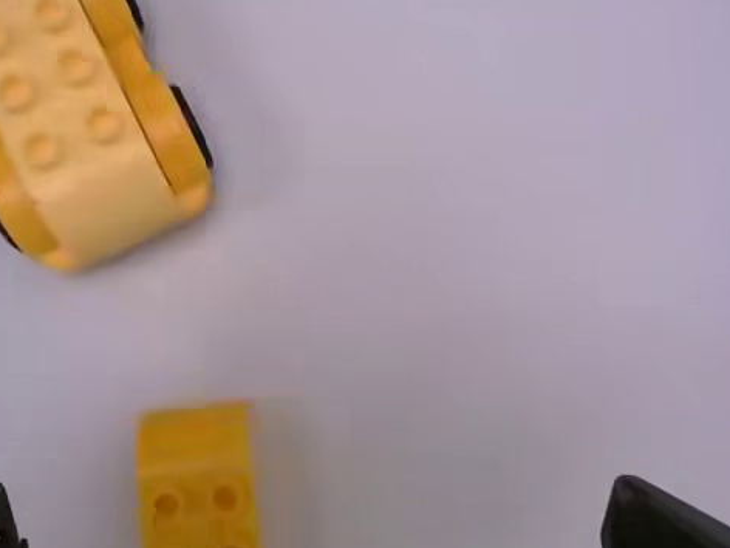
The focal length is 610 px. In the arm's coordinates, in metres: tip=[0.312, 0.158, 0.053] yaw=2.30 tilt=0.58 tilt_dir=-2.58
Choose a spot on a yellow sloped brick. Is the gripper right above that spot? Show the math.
Yellow sloped brick: at (200, 517)
Going straight down, the gripper lands at: (280, 442)
Error right in the picture ~ -0.022 m
Error up in the picture ~ -0.016 m
Picture right, in the arm's axes = (cos(yaw), sin(yaw)) = (cos(2.30), sin(2.30)) = (-0.666, 0.746)
Picture up, in the arm's axes = (-sin(yaw), cos(yaw)) = (-0.746, -0.666)
Move = error right * picture right + error up * picture up = -0.022 * (-0.666, 0.746) + (-0.016) * (-0.746, -0.666) = (0.027, -0.006) m
New position = tip + move = (0.312, 0.158) + (0.027, -0.006) = (0.339, 0.152) m
Length of the move = sqrt(0.027**2 + (-0.006)**2) = 0.028 m
Lined up (within 0.02 m)? 0.028 >= 0.02, so no
